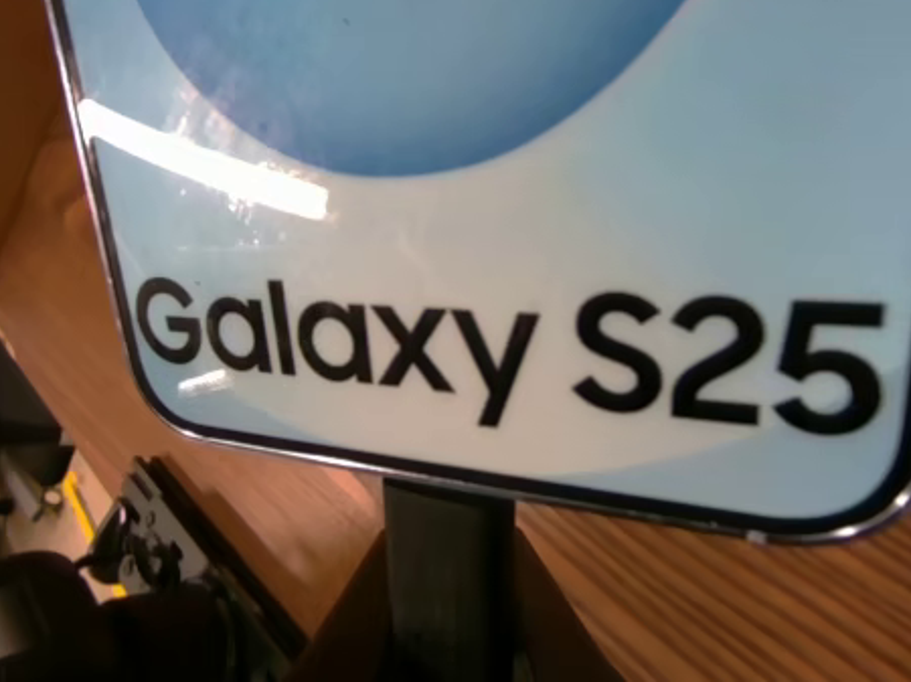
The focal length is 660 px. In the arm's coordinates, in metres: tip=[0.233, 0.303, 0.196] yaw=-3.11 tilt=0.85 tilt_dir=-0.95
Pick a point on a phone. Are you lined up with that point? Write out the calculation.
Phone: at (535, 203)
Where the gripper would land, going straight down: (730, 508)
Error right in the image ~ 0.033 m (as if seen from straight overhead; perspective puts the point's pixel left of the landing spot)
Error up in the image ~ 0.033 m
Image right, in the arm's axes = (cos(yaw), sin(yaw)) = (cos(-3.11), sin(-3.11)) = (-1.000, -0.032)
Image up, in the arm's axes = (-sin(yaw), cos(yaw)) = (0.032, -1.000)
Move = error right * image right + error up * image up = 0.033 * (-1.000, -0.032) + 0.033 * (0.032, -1.000) = (-0.032, -0.034) m
New position = tip + move = (0.233, 0.303) + (-0.032, -0.034) = (0.201, 0.269) m
Distance to move = sqrt((-0.032)**2 + (-0.034)**2) = 0.047 m
Lined up (within 0.02 m)? 0.047 >= 0.02, so no
